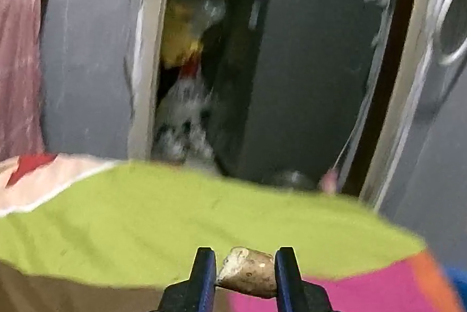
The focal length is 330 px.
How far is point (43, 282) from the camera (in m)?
0.20
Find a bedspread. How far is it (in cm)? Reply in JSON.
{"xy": [113, 236], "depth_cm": 26.0}
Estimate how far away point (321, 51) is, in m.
1.09
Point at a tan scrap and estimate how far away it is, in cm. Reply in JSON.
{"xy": [246, 272], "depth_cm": 11.2}
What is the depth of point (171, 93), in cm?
156.8
